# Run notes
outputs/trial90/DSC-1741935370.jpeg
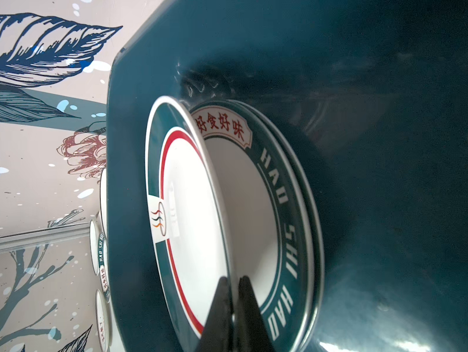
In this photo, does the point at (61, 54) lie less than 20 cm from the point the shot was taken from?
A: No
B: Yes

A: No

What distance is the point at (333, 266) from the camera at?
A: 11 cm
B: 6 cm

A: 11 cm

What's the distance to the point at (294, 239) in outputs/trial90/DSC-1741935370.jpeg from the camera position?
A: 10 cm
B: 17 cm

A: 10 cm

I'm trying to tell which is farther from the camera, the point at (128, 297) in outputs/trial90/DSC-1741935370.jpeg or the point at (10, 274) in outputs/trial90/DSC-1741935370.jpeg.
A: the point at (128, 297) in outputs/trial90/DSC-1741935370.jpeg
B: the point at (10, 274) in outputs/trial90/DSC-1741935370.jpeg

B: the point at (10, 274) in outputs/trial90/DSC-1741935370.jpeg

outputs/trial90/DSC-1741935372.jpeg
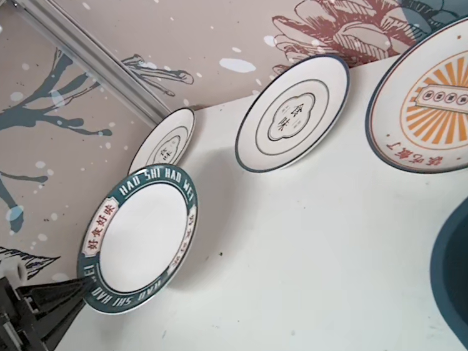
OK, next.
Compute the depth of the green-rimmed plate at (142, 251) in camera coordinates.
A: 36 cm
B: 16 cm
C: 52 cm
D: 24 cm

C: 52 cm

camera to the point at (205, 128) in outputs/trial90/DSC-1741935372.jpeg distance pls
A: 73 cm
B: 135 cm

A: 73 cm

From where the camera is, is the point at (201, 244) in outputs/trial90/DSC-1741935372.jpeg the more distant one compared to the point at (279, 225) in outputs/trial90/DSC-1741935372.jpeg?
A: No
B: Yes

B: Yes

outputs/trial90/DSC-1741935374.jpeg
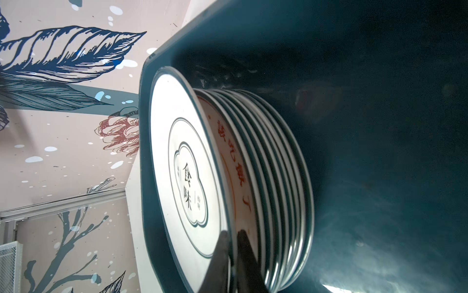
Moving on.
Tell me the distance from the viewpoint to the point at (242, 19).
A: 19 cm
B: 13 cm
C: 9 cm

C: 9 cm

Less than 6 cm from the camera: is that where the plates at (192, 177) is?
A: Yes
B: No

B: No

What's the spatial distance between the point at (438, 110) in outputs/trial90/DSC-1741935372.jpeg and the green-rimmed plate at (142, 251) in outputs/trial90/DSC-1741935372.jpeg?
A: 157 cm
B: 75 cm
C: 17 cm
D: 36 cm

D: 36 cm

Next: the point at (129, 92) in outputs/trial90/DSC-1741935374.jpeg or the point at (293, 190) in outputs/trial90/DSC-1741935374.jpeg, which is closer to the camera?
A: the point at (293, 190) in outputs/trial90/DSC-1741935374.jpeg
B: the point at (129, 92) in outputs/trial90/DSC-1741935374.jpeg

A: the point at (293, 190) in outputs/trial90/DSC-1741935374.jpeg

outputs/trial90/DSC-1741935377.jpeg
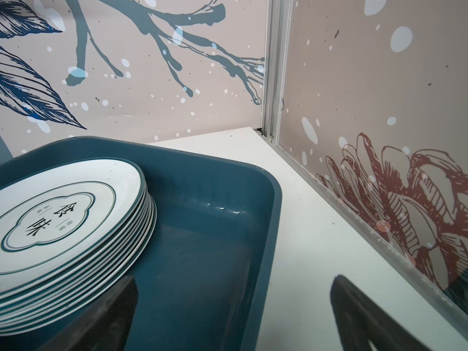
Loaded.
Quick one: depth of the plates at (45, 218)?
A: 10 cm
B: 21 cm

B: 21 cm

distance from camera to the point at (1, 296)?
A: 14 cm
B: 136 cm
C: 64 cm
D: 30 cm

A: 14 cm

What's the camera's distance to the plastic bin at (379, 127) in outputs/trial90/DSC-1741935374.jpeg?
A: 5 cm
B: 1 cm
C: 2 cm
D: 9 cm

D: 9 cm

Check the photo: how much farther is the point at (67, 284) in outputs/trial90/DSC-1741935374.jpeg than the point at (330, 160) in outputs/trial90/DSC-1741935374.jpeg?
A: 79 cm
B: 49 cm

B: 49 cm

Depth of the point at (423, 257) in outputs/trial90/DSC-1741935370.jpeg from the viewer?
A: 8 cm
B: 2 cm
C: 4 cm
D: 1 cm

A: 8 cm

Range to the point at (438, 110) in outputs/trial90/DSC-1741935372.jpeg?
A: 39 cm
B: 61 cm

A: 39 cm

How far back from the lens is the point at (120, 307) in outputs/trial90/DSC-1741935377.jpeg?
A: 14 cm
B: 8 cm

B: 8 cm

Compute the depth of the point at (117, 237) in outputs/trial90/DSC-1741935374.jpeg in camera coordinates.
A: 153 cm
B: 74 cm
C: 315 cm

B: 74 cm

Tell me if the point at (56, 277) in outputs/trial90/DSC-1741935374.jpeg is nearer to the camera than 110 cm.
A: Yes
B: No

A: Yes

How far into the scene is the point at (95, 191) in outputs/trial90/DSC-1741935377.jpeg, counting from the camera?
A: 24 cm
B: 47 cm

A: 24 cm

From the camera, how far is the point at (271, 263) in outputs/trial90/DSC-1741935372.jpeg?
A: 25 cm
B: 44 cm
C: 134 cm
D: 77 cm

B: 44 cm

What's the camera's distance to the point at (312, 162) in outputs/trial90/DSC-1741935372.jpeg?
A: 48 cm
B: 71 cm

A: 48 cm

